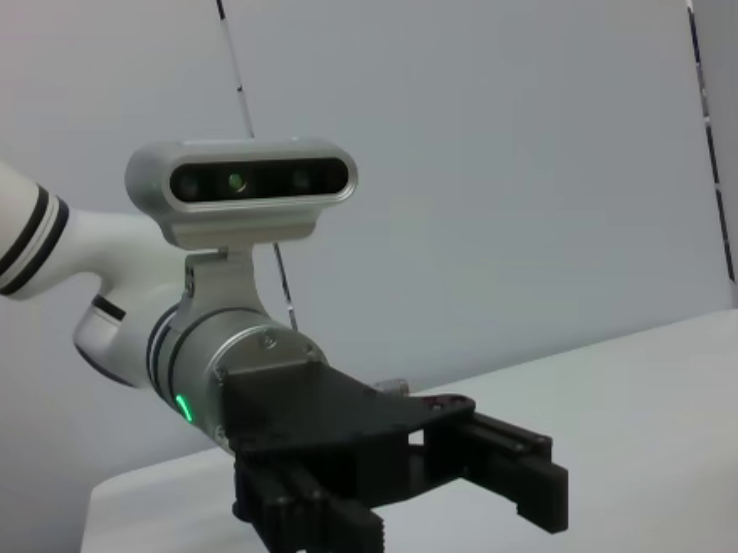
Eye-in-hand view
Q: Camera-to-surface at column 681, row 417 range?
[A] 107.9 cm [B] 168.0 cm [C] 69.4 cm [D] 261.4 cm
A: C
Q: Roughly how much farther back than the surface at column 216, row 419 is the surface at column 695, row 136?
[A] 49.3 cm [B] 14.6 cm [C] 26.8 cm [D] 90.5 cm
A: A
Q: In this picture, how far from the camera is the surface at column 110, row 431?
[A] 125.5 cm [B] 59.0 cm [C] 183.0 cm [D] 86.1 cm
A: D
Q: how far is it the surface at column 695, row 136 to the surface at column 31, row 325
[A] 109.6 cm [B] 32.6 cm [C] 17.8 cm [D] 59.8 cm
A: D
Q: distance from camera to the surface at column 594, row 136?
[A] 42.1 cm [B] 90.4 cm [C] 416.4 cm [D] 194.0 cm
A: B
